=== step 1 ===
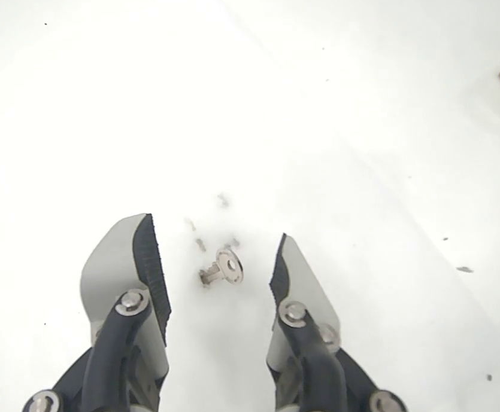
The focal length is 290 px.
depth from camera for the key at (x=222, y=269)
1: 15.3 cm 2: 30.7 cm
1

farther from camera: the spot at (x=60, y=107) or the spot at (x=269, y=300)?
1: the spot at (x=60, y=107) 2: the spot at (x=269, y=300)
1

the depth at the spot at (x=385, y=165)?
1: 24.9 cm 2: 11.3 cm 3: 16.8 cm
3

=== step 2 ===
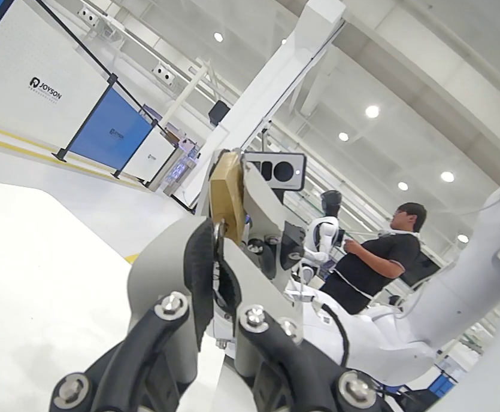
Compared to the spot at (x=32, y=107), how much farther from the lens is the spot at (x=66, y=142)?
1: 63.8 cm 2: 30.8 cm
1

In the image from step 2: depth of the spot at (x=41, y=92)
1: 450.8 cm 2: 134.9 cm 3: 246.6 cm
3

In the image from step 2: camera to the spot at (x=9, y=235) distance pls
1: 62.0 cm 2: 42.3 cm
2

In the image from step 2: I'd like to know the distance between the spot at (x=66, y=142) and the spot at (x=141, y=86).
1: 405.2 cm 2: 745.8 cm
1

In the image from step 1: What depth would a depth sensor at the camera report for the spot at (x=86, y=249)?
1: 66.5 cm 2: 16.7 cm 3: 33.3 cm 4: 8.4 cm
2

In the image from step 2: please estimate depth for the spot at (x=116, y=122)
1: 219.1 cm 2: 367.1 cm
2

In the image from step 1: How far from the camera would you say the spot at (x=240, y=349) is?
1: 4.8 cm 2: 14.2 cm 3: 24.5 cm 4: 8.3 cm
2

